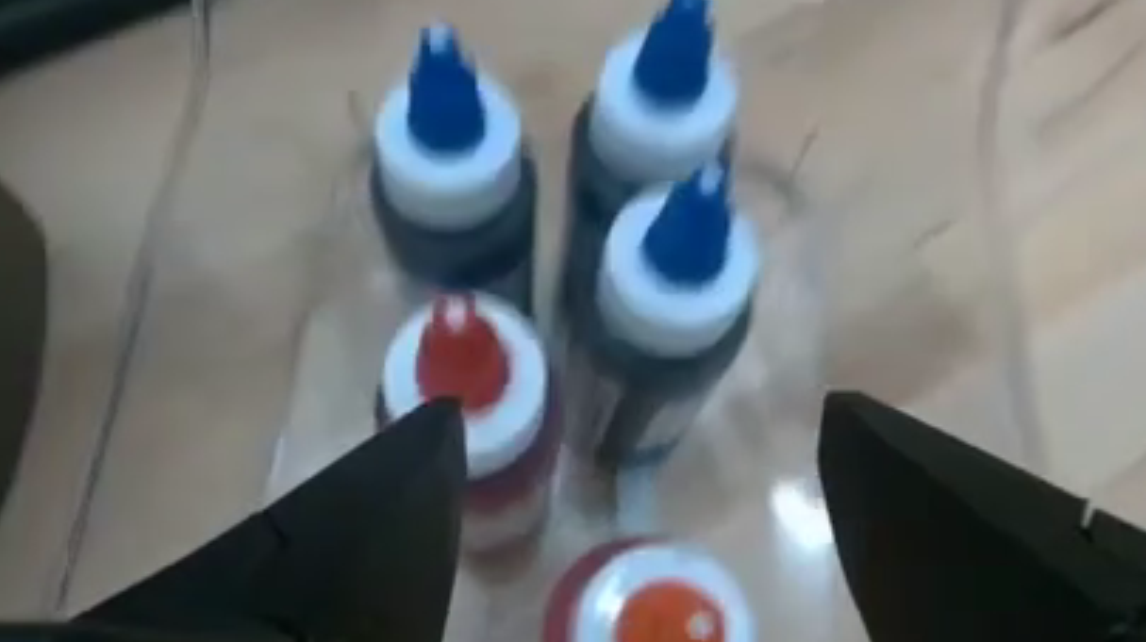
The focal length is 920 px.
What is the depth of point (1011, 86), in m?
0.309
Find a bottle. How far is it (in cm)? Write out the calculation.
Pixel: (448, 151)
Edge pixels: (371, 163), (532, 172)
Size in pixels = sqrt((532 - 371)^2 + (172 - 163)^2) = 161 px
Real size: about 3.2 cm
Distance from the camera = focal length * real size / size in pixels = 920 * 3.2 / 161 = 18.3 cm
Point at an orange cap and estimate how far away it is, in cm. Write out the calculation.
Pixel: (462, 360)
Edge pixels: (417, 354), (505, 354)
Size in pixels = 505 - 417 = 88 px
Real size: about 1.4 cm
Distance from the camera = focal length * real size / size in pixels = 920 * 1.4 / 88 = 14.6 cm
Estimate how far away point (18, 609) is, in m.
0.226
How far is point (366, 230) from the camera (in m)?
0.274
